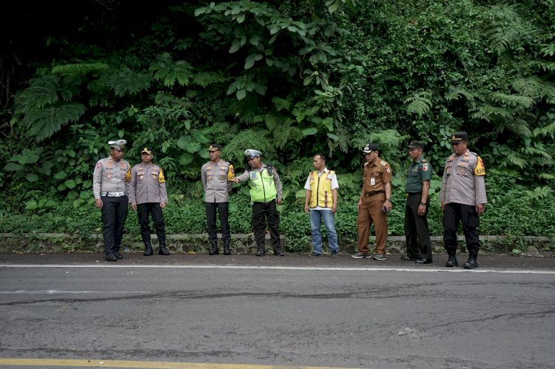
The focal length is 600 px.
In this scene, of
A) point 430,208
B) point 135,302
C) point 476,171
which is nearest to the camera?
point 135,302

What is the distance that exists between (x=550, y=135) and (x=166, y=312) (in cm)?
1116

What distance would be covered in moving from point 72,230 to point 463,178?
760 centimetres

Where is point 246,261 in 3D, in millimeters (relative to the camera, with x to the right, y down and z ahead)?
(-544, 1330, 10320)

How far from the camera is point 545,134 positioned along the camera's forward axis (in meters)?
14.1

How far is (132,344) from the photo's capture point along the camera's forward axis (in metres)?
5.24

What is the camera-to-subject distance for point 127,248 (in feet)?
39.5

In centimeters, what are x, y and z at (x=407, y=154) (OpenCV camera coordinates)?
(315, -74, 1447)

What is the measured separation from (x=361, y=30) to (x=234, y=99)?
3.78 m

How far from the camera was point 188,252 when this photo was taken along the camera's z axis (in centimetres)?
1192

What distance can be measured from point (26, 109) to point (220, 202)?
19.9ft

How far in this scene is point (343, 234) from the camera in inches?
469

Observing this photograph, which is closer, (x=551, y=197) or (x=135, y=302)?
(x=135, y=302)

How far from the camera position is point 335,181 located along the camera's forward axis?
11461 mm

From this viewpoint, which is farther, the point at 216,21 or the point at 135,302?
the point at 216,21

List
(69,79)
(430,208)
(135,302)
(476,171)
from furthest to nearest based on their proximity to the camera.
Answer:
1. (69,79)
2. (430,208)
3. (476,171)
4. (135,302)

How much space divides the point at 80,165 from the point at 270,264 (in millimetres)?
6777

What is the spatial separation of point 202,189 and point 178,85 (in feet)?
10.7

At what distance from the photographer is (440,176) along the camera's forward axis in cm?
1457

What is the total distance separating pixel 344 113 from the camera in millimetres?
14492

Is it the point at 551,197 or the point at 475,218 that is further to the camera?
the point at 551,197

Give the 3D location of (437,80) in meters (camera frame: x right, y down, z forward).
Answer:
(3.94, -2.54, 14.66)

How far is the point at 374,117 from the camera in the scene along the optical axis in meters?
14.8
